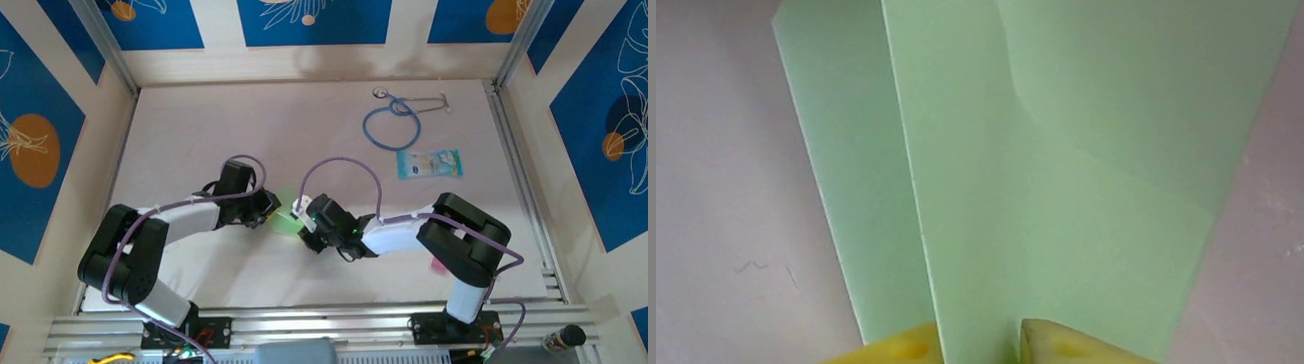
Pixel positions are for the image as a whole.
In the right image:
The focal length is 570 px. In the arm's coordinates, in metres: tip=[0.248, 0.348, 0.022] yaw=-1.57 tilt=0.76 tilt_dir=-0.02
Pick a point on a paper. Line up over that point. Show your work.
Paper: at (1102, 87)
Spot straight below the gripper: (990, 350)
Gap right in the image ≈ 0.022 m
Gap up in the image ≈ 0.049 m
Image right, in the arm's axes = (cos(yaw), sin(yaw)) = (cos(-1.57), sin(-1.57)) = (0.001, -1.000)
Image up, in the arm's axes = (-sin(yaw), cos(yaw)) = (1.000, 0.001)
Move = gap right * image right + gap up * image up = 0.022 * (0.001, -1.000) + 0.049 * (1.000, 0.001) = (0.049, -0.022) m
Target = tip + move = (0.248, 0.348) + (0.049, -0.022) = (0.297, 0.326) m
Length of the move = sqrt(0.049^2 + (-0.022)^2) = 0.054 m
Already lined up (within 0.02 m)? 0.054 >= 0.02, so no
